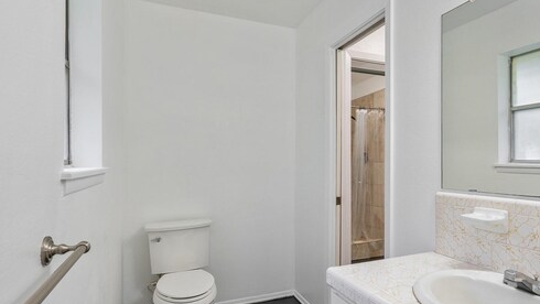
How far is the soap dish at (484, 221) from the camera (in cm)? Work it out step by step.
Edges: (460, 215), (508, 222)
True size ≈ 16.9 cm
Apparent size = √((508 - 460)² + (222 - 215)²) = 49 px
Focal length ≈ 330 px
Distance from the camera = focal length × true size / apparent size = 330 × 16.9 / 49 = 113.8 cm
